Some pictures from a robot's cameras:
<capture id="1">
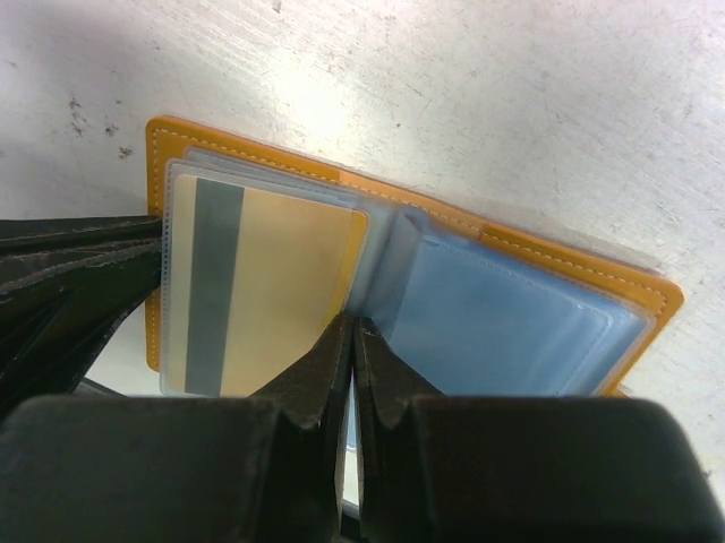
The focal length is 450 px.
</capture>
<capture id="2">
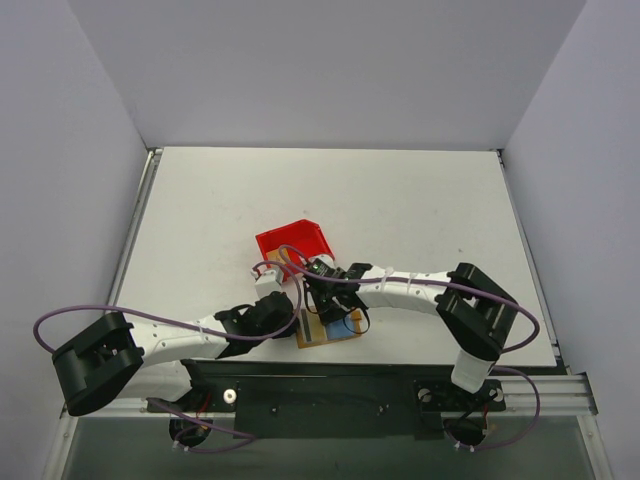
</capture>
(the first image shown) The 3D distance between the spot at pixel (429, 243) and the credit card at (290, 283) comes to 0.047 metres.
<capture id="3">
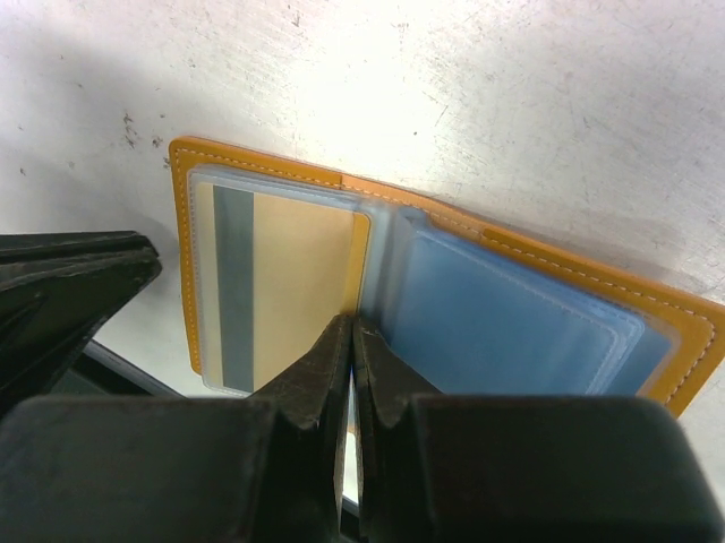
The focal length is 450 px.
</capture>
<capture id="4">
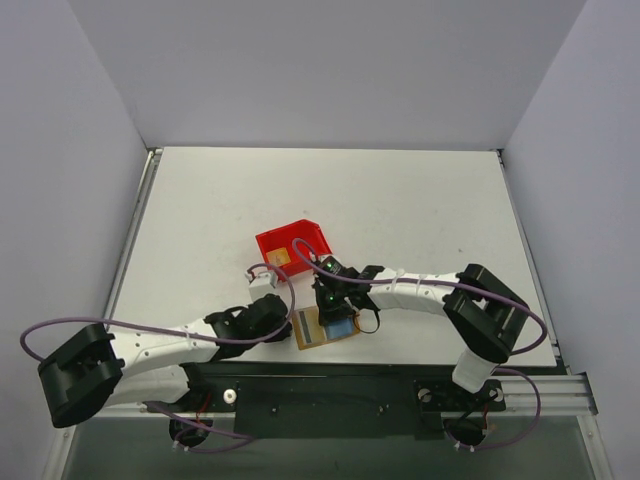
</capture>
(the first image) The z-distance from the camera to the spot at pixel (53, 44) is 0.124 metres.
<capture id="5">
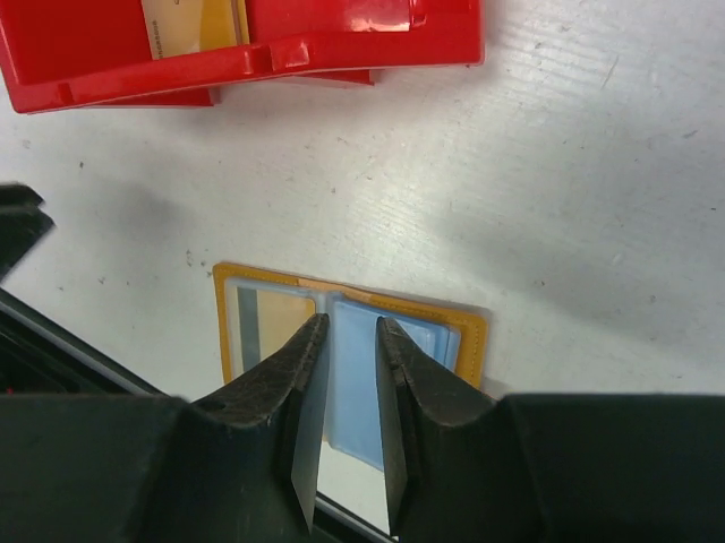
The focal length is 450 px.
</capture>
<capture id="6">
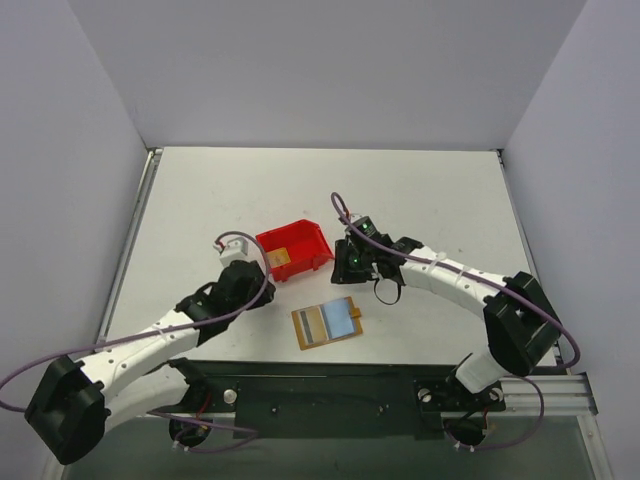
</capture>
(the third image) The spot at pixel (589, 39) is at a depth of 0.095 metres.
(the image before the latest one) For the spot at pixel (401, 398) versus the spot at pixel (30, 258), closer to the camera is the spot at pixel (401, 398).
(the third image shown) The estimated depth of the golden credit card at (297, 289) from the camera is 0.146 metres.
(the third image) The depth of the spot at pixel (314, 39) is 0.115 metres.
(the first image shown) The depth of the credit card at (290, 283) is 0.141 metres.
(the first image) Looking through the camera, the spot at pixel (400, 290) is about 0.130 metres away.
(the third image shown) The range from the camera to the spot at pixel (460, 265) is 0.117 metres.
